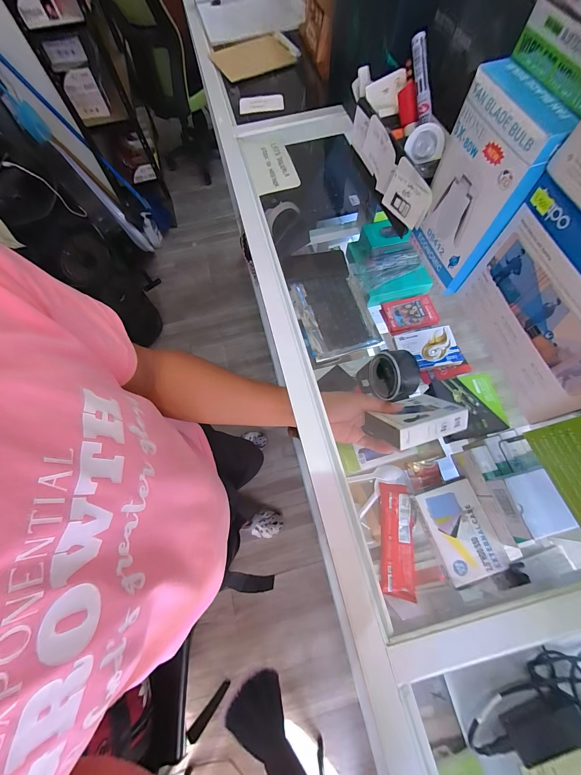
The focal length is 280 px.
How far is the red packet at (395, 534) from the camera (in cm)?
49.4
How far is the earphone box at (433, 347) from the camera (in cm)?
61.5
